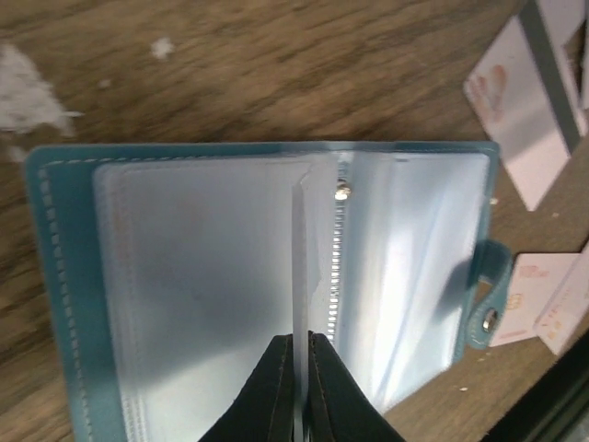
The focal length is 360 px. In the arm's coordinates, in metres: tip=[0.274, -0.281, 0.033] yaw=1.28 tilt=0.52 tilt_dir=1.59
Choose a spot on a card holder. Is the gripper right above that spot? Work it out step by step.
Card holder: at (187, 253)
Where the gripper would land: (275, 326)
Error right in the image ≈ -0.024 m
Error up in the image ≈ 0.027 m
Image right, in the arm's axes = (cos(yaw), sin(yaw)) = (cos(1.28), sin(1.28)) = (0.287, 0.958)
Image up, in the arm's axes = (-sin(yaw), cos(yaw)) = (-0.958, 0.287)
Move = error right · image right + error up · image up = -0.024 · (0.287, 0.958) + 0.027 · (-0.958, 0.287) = (-0.033, -0.015) m
New position = tip + move = (0.274, -0.281) + (-0.033, -0.015) = (0.241, -0.296) m
Distance to move = √((-0.033)² + (-0.015)²) = 0.036 m
Lined up (within 0.02 m)? 0.036 ≥ 0.02, so no
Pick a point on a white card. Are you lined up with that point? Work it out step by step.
White card: at (538, 272)
Where the gripper would land: (275, 326)
Error right in the image ≈ 0.165 m
Error up in the image ≈ -0.023 m (measured in the arm's xy plane; from this camera angle, the point appears above the landing spot)
Image right, in the arm's axes = (cos(yaw), sin(yaw)) = (cos(1.28), sin(1.28)) = (0.287, 0.958)
Image up, in the arm's axes = (-sin(yaw), cos(yaw)) = (-0.958, 0.287)
Move = error right · image right + error up · image up = 0.165 · (0.287, 0.958) + (-0.023) · (-0.958, 0.287) = (0.069, 0.151) m
New position = tip + move = (0.274, -0.281) + (0.069, 0.151) = (0.343, -0.130) m
Distance to move = √(0.069² + 0.151²) = 0.166 m
Lined up (within 0.02 m)? 0.166 ≥ 0.02, so no
